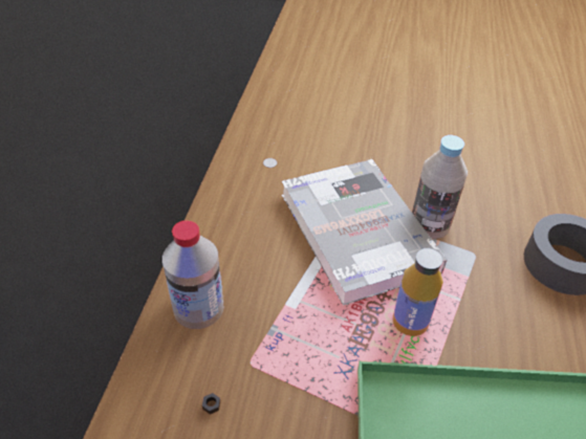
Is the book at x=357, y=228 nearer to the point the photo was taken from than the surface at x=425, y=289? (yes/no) No
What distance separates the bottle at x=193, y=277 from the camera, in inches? 26.2 inches
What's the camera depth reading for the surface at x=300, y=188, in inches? 34.9 inches
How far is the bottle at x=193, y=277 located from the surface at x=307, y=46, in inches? 29.9 inches
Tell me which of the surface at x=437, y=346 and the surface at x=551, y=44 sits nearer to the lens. The surface at x=437, y=346
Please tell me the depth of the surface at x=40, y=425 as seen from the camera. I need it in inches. 53.5 inches
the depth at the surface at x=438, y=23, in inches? 53.2 inches
